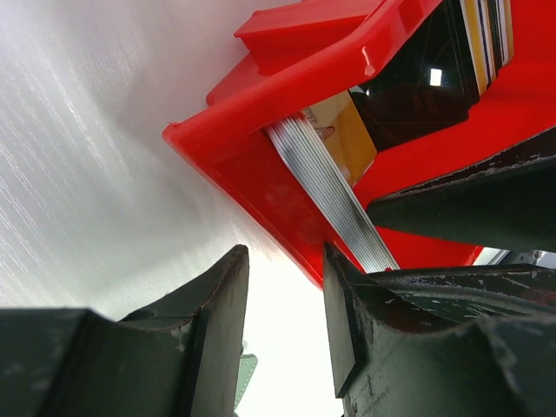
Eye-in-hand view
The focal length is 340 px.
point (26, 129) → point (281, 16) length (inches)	3.5
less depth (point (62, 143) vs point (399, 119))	point (62, 143)
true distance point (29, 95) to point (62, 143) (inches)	0.6
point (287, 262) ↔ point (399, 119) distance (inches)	3.9
